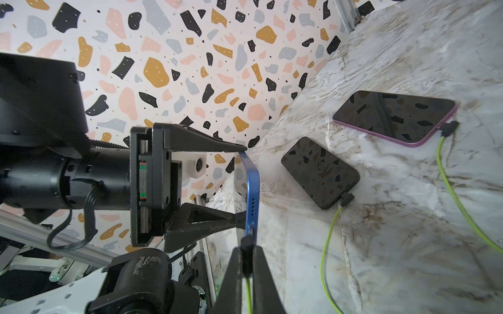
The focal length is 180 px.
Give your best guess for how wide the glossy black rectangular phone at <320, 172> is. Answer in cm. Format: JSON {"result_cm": 7.0}
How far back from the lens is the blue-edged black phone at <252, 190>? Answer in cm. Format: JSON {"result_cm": 10.3}
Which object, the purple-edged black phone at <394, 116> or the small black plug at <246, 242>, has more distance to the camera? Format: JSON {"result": "purple-edged black phone"}
